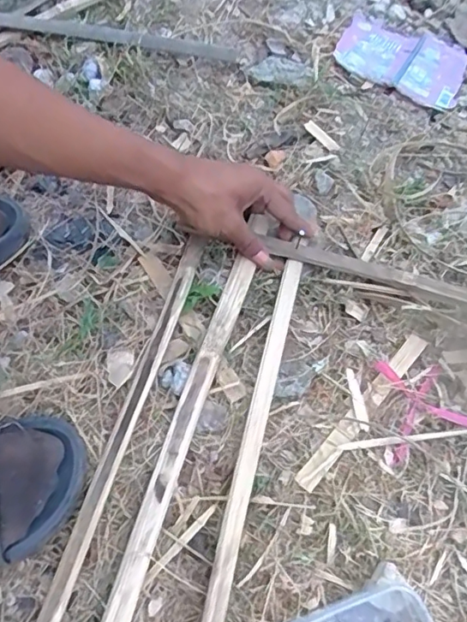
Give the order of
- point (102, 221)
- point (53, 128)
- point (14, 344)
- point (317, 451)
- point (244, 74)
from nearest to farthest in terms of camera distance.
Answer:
1. point (53, 128)
2. point (317, 451)
3. point (14, 344)
4. point (102, 221)
5. point (244, 74)

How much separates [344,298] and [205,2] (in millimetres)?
457

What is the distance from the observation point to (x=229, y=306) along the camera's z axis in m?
0.485

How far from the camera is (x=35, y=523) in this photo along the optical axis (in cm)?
41.2

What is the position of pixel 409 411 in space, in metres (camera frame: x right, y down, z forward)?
(0.149, 0.085, 0.460)

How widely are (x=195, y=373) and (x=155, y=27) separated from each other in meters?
0.469

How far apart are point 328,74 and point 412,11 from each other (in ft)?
0.555

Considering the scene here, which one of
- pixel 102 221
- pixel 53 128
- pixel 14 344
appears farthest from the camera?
pixel 102 221

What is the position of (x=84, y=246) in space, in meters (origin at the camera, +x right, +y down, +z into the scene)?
(-0.148, -0.064, 0.538)

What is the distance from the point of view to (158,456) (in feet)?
1.434

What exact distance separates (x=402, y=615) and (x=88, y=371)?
312 mm

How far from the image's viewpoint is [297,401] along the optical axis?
465mm

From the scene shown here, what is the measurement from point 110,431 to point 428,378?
276 mm

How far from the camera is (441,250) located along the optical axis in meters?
0.538

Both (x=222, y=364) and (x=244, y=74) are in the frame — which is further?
(x=244, y=74)

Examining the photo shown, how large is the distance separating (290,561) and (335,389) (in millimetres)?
143

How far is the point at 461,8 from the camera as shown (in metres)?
0.696

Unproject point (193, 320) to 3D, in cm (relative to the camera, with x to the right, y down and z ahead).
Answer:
(-3.7, 0.9, 49.9)

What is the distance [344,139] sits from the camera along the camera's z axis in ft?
1.993

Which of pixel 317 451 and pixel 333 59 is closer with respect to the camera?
pixel 317 451

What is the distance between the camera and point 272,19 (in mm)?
695

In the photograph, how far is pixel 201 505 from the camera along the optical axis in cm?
43.3

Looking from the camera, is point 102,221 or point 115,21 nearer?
point 102,221
